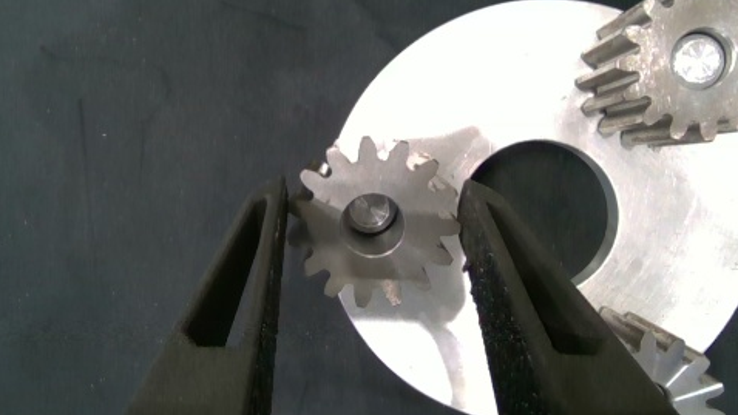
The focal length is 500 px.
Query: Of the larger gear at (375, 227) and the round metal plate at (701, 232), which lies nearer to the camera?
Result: the larger gear
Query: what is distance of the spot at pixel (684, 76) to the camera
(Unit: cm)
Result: around 13.9 cm
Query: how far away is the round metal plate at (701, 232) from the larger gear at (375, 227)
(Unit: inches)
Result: around 4.3 in
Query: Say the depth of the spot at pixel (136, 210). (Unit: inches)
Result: around 6.8 in
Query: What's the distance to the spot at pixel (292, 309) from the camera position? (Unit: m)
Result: around 0.176 m
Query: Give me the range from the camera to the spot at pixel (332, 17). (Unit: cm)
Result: around 16.9 cm
